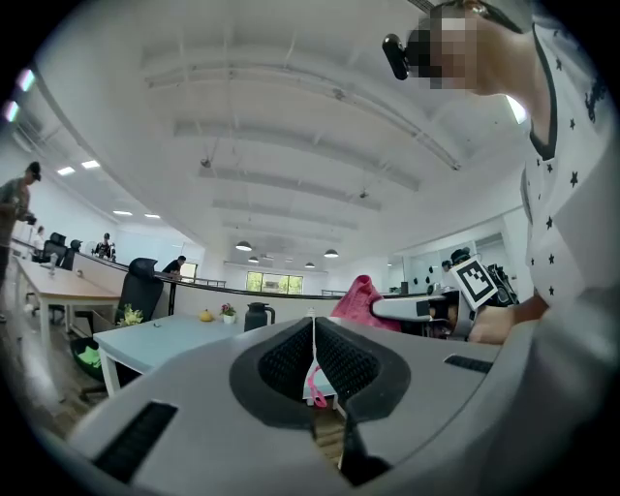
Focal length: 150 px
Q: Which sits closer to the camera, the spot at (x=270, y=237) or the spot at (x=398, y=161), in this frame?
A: the spot at (x=398, y=161)
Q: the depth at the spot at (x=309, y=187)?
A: approx. 3.80 m
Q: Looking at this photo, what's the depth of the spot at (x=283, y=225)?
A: approx. 5.58 m
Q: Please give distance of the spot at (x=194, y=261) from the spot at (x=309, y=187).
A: approx. 4.75 m
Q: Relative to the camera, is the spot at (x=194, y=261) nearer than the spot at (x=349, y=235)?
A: yes
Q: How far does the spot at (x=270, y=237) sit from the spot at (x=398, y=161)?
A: approx. 5.52 m
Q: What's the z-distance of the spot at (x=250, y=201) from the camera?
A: approx. 4.45 m
